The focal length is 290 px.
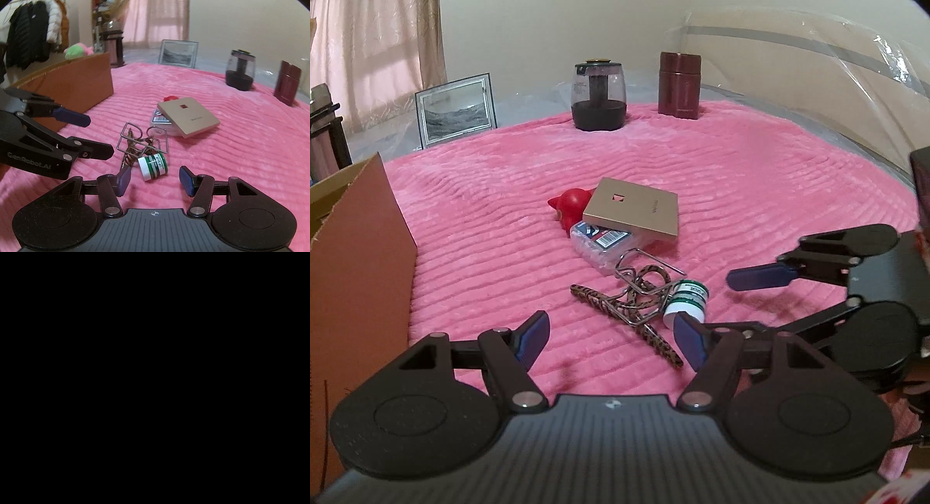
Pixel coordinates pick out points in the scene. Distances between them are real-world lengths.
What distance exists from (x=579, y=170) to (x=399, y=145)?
2.179ft

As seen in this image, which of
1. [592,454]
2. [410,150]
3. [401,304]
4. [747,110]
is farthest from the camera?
[747,110]

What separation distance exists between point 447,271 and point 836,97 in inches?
48.79

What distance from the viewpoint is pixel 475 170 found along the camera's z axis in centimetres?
43.0

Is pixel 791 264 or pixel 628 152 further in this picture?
pixel 628 152

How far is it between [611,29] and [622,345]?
1485mm

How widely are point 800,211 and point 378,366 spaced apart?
1.599 feet

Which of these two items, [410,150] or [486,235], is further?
[410,150]

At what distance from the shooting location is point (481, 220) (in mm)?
330

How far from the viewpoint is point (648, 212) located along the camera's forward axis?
11.00 inches

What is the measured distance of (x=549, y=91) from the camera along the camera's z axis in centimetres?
105.9

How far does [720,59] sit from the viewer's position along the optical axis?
1161 millimetres

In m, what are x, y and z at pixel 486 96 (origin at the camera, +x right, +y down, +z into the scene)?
(-0.335, -0.397, 0.644)

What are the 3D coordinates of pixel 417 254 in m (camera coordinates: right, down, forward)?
(-0.229, 0.011, 0.285)

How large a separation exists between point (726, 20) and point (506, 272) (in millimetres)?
1537

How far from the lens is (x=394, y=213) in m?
0.238

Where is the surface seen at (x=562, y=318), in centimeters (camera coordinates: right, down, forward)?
(-4.1, 5.8, 22.3)

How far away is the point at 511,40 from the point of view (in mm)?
982

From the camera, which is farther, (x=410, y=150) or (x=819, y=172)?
(x=410, y=150)

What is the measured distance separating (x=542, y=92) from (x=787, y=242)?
1098mm

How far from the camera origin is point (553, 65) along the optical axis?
1.137 meters

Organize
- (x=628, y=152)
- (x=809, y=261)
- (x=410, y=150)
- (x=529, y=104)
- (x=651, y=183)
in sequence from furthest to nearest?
(x=529, y=104)
(x=410, y=150)
(x=628, y=152)
(x=651, y=183)
(x=809, y=261)

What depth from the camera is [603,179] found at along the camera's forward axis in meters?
0.318
